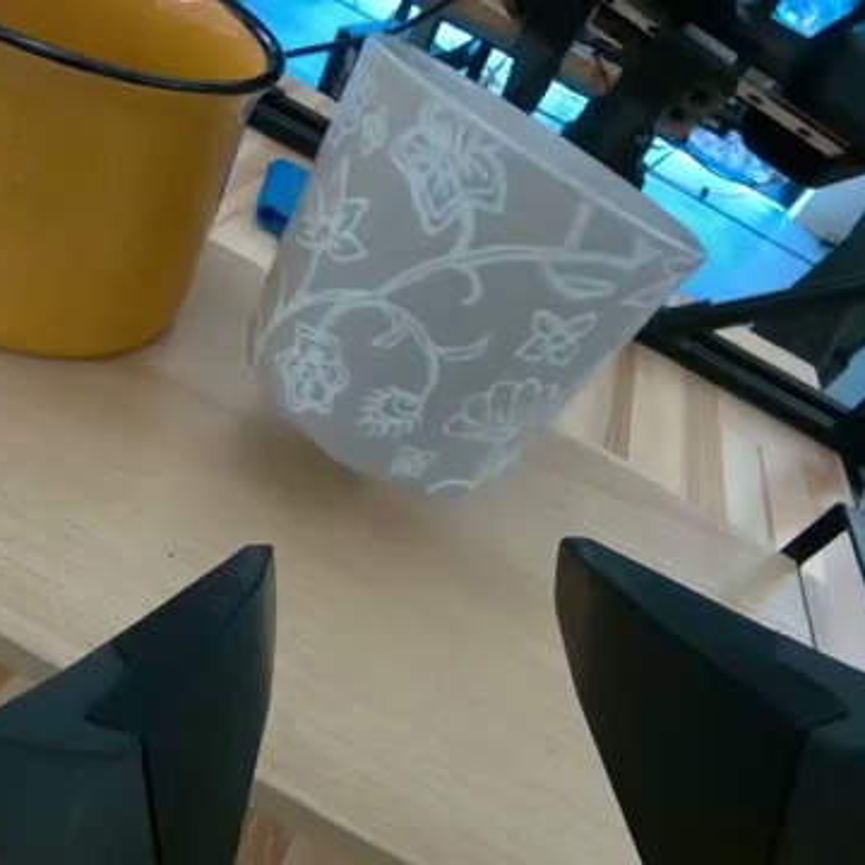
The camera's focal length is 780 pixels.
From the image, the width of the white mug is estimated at 8.2 centimeters.
